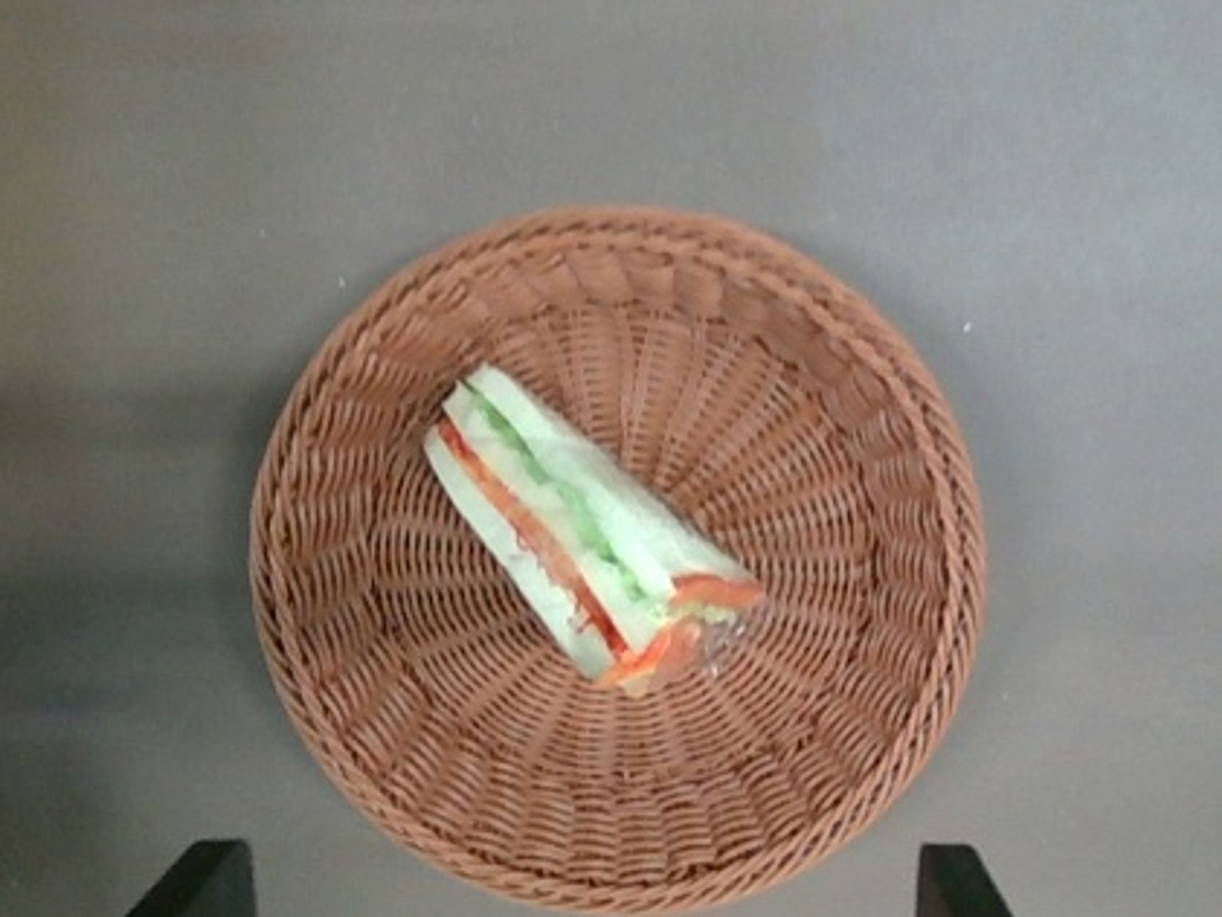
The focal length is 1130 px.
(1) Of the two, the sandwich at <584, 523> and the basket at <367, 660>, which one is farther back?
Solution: basket
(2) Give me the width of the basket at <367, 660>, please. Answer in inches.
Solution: 11.6
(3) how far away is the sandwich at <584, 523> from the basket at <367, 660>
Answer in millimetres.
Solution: 150
